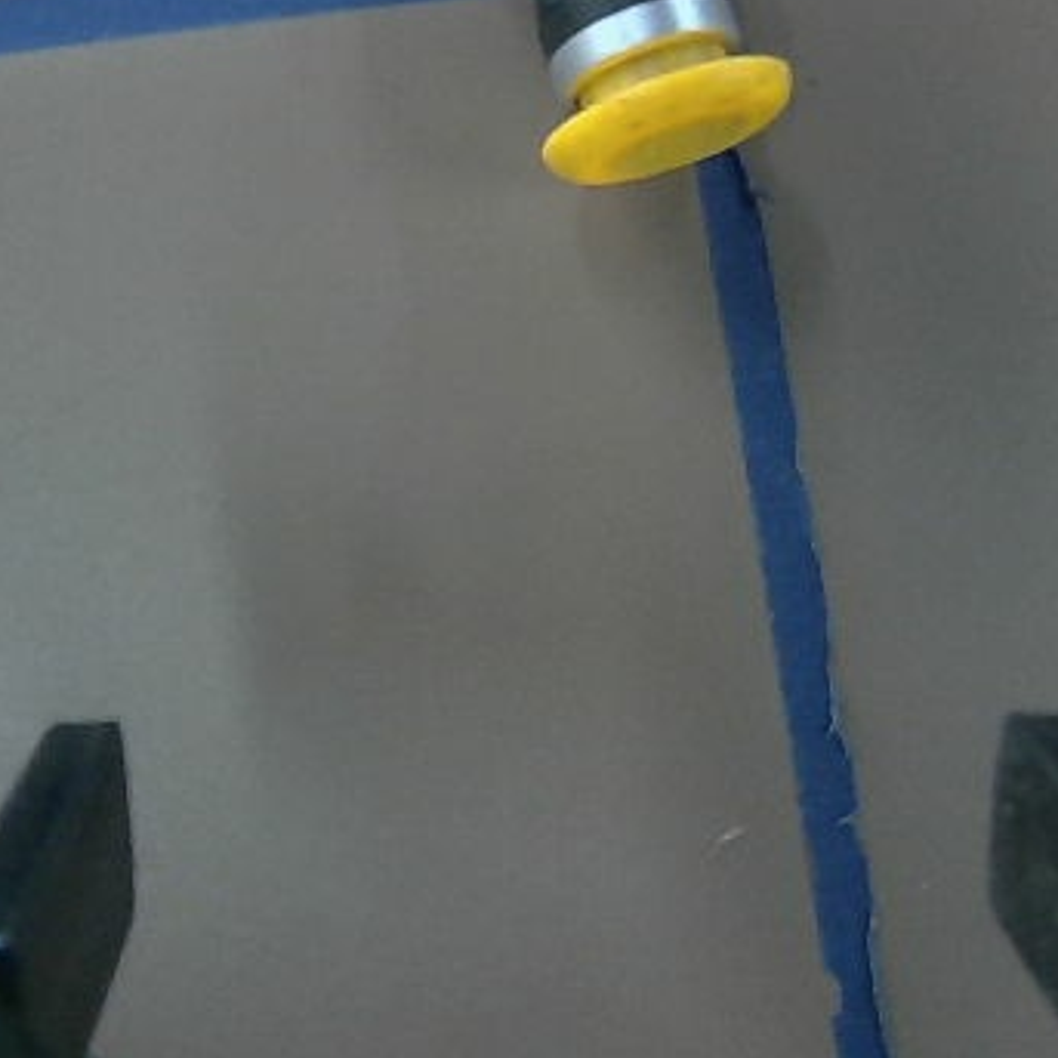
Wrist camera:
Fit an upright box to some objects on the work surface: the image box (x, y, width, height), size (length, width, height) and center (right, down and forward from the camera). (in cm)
yellow push button switch: [543, 43, 250, 142]; [3.5, 1.3, 3.7]; [1.9, -6.1, 21.7] cm

